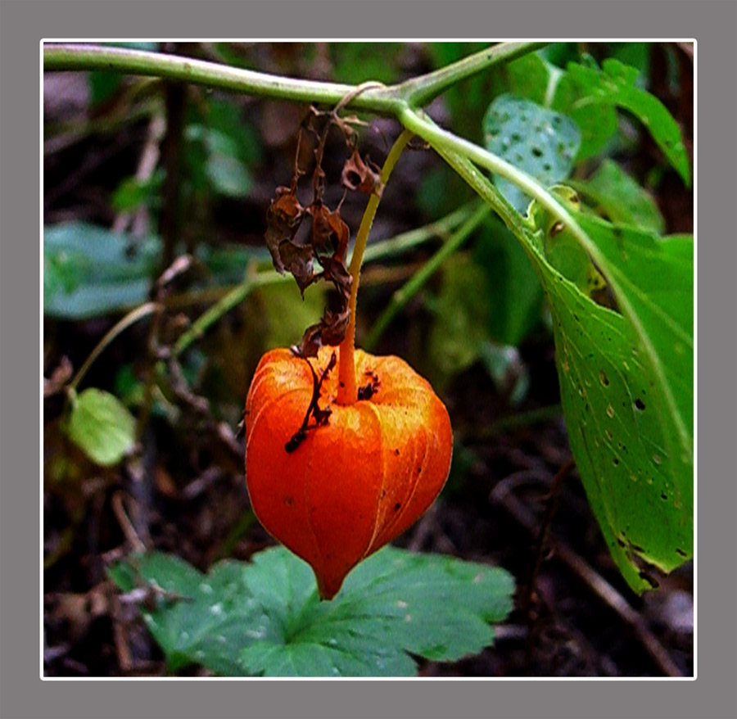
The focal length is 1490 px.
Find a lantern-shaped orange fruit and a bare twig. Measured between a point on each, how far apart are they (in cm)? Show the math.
Lantern-shaped orange fruit: at (341, 458), depth ≈ 29.2 cm
Bare twig: at (591, 581), depth ≈ 49.8 cm
Offset across the image ≈ 9.7 cm
Depth offset = 49.8 − 29.2 = 20.6 cm
Distance = √(offset across the image² + depth offset²) = √(9.7² + 20.6²) = 22.8 cm
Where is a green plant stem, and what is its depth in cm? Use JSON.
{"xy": [281, 83], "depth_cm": 30.8}
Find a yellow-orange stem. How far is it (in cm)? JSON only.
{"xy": [355, 272], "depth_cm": 29.9}
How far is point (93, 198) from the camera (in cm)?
65.6
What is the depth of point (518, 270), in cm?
54.0
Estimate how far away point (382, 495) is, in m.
0.295
